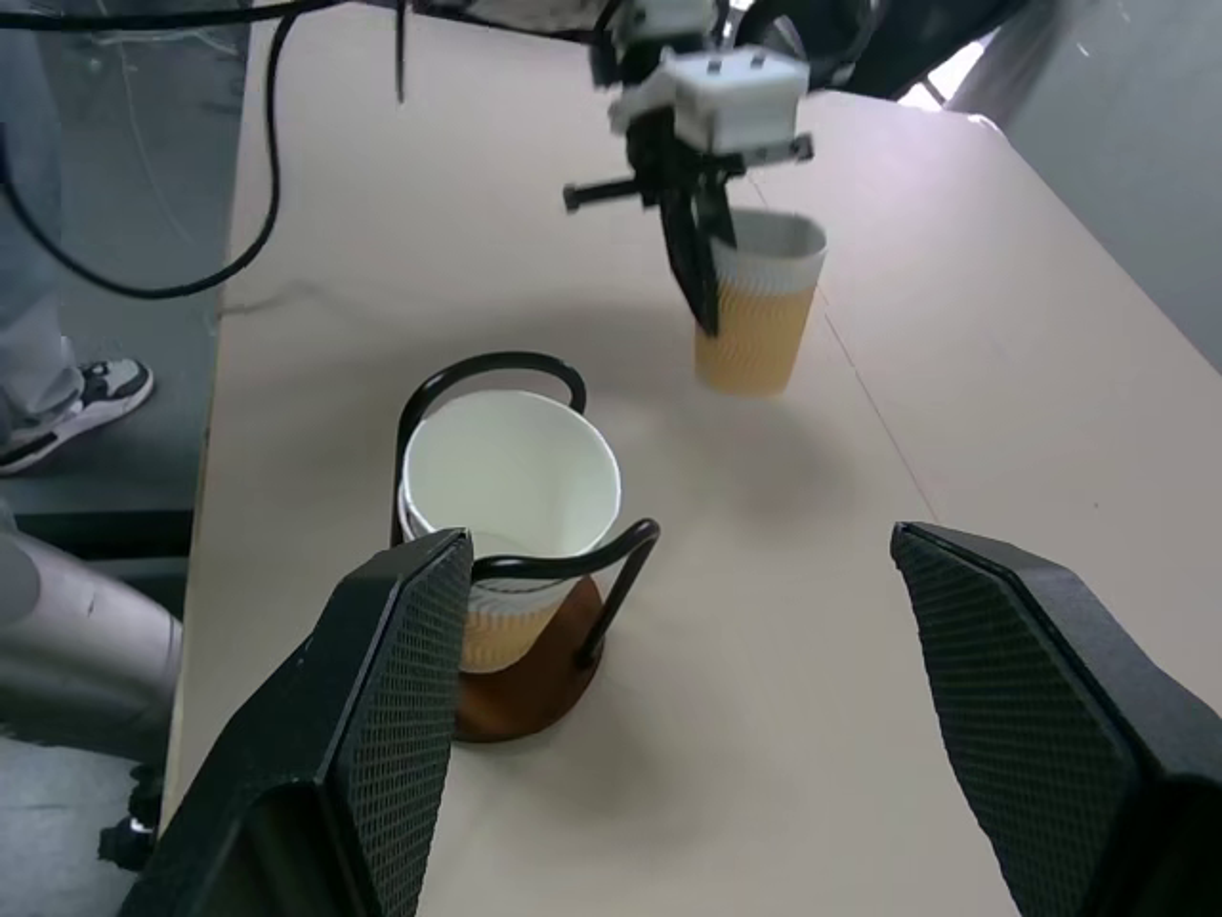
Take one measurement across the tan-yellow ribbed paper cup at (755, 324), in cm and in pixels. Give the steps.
True span ≈ 9.5 cm
Edges: (744, 393), (774, 213)
Apparent span = √((774 − 744)² + (393 − 213)²) = 182 px
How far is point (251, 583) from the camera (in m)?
0.32
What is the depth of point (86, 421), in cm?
114.0
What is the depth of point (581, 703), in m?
0.32
